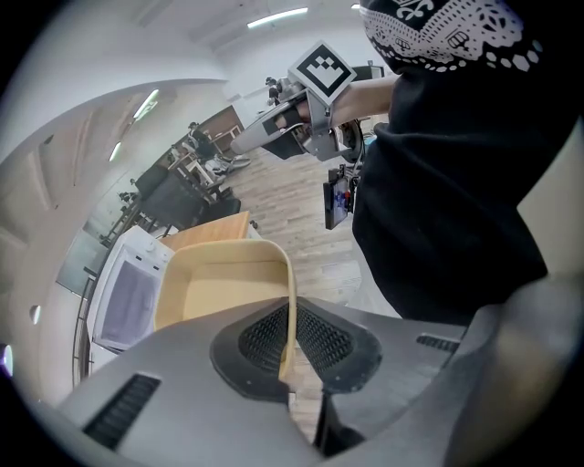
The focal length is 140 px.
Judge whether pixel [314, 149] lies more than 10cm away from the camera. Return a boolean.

True

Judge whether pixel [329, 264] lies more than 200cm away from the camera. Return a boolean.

False

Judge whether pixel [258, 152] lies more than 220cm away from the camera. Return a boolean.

True

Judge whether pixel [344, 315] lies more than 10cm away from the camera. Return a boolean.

False

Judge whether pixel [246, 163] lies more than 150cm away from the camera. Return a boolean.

True

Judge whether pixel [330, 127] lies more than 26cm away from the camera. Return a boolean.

False

